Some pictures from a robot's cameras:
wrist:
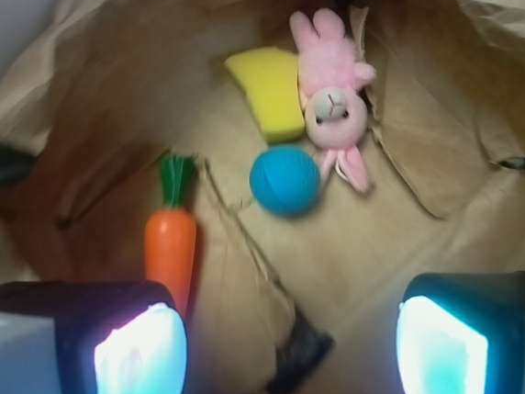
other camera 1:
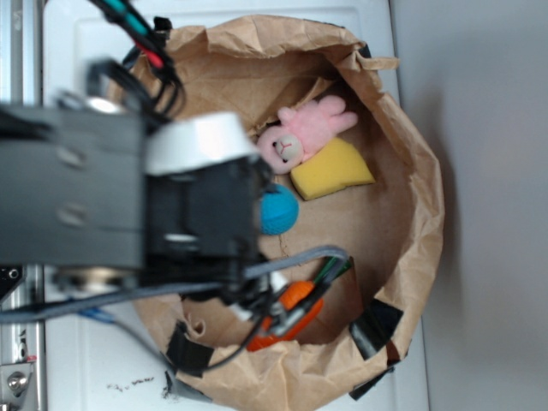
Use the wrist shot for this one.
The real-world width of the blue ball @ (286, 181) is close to 3.9 centimeters.
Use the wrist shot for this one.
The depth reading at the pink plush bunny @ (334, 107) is 16.3 centimeters.
